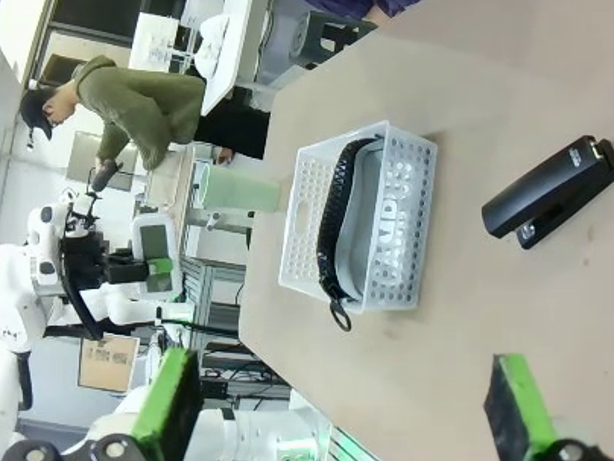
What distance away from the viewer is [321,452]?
1070mm

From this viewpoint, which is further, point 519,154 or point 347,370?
point 347,370

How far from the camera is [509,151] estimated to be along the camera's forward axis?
0.539 m

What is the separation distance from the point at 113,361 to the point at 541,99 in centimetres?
366.4

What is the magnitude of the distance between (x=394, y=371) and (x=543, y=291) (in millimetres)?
300

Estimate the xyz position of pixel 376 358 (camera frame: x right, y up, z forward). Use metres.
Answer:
(0.100, -0.186, 0.789)

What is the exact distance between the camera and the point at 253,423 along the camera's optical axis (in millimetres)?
1161

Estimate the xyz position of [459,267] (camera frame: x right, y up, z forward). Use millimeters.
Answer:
(174, -43, 616)

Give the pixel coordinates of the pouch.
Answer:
(357, 228)

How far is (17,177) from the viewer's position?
5.254 meters

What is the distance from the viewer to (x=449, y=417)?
23.50 inches

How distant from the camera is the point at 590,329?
414 millimetres

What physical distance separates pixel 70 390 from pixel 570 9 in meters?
4.859

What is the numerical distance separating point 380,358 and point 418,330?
111 millimetres

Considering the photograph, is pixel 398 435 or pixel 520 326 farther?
pixel 398 435

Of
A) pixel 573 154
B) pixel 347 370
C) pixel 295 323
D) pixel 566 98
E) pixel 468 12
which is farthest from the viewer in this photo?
pixel 295 323

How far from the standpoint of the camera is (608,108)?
1.327 ft

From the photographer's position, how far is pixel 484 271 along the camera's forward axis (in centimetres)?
56.3
